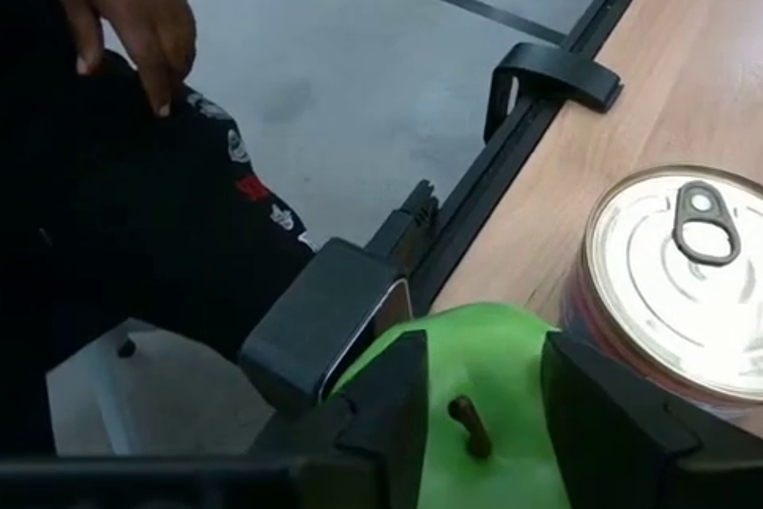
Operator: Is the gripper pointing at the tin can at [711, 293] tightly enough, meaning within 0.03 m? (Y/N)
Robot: N
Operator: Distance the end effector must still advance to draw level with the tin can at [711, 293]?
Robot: 4.5 cm
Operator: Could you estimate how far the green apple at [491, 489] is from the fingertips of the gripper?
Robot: 2.8 cm
